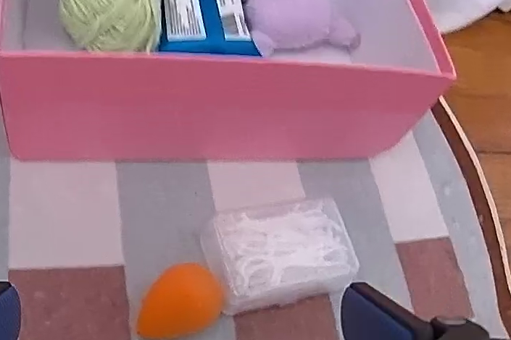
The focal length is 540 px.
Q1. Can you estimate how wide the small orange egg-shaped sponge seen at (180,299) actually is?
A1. about 48 millimeters

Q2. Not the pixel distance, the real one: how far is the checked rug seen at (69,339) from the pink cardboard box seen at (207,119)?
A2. about 154 millimeters

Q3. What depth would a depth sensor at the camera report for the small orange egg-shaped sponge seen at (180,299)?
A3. about 287 millimeters

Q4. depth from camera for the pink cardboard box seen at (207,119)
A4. about 326 millimeters

